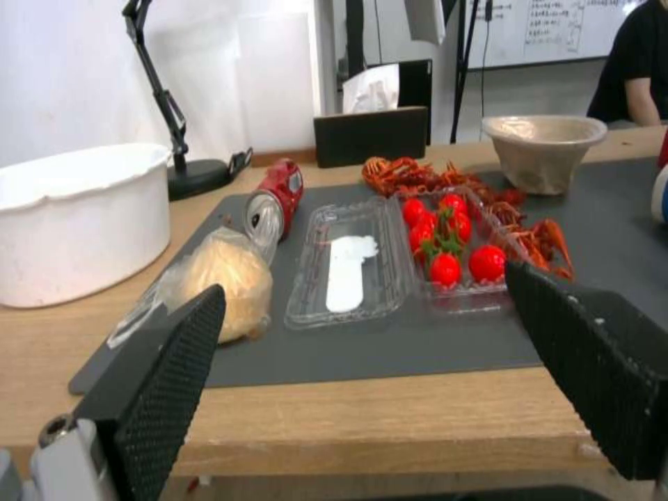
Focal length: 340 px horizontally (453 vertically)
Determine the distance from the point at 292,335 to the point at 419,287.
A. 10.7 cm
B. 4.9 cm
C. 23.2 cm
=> A
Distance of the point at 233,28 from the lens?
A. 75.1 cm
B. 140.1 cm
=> A
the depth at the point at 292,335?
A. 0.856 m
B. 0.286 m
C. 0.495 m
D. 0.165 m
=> B
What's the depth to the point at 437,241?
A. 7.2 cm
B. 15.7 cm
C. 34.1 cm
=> C
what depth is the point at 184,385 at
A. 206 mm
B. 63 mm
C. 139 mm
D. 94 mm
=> D
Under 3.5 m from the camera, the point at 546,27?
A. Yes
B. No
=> A
